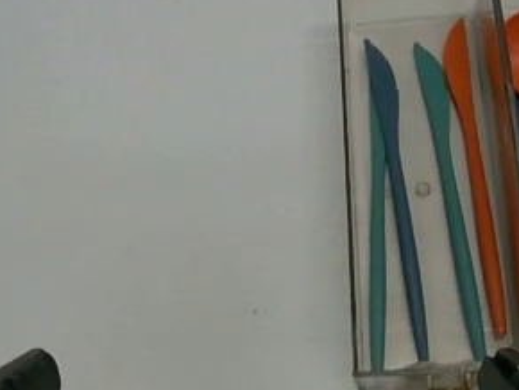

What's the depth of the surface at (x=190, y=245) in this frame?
Estimated at 38.0 cm.
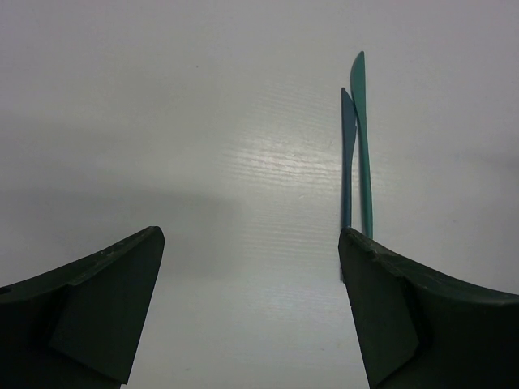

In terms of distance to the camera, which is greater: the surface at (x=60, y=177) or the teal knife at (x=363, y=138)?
The teal knife at (x=363, y=138) sits farther back.
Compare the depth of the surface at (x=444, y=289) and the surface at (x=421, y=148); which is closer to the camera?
It looks like the surface at (x=444, y=289) is nearer.
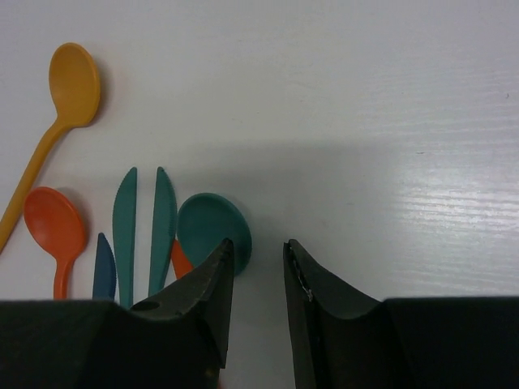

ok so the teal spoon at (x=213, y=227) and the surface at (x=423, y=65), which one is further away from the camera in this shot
Farther: the teal spoon at (x=213, y=227)
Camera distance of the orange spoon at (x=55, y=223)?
Roughly 17.7 cm.
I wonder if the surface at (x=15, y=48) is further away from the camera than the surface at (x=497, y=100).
yes
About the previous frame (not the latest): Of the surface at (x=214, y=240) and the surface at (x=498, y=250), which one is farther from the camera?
I think the surface at (x=498, y=250).
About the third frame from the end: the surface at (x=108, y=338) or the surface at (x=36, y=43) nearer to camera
Pretty sure it's the surface at (x=108, y=338).
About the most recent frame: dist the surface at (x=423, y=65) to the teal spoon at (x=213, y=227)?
I'd say 11.8 cm.
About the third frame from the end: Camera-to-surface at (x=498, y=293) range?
I'd estimate 33.7 cm.
